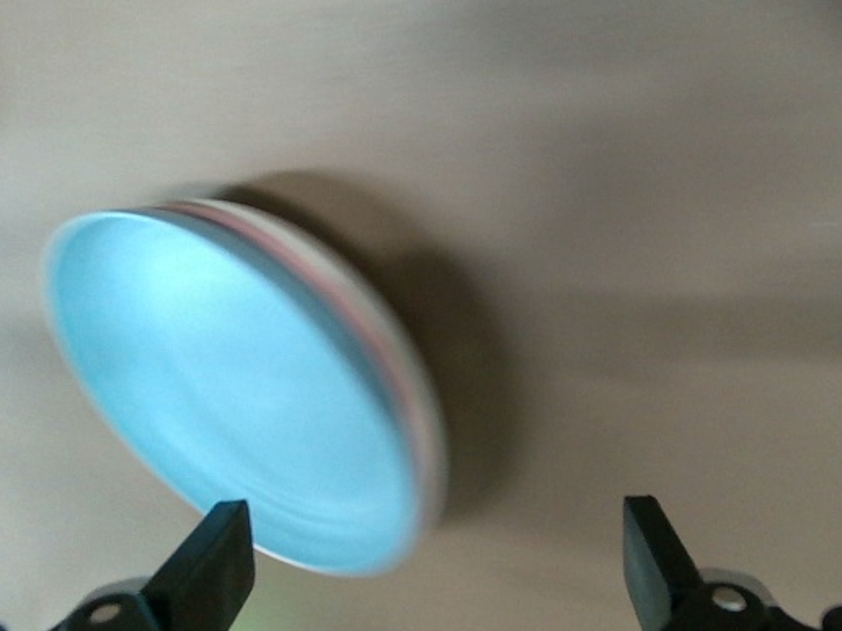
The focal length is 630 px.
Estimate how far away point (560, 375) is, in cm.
25.2
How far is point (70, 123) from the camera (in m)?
0.32
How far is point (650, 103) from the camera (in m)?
0.19
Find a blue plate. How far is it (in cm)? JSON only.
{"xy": [224, 390], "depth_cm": 31.9}
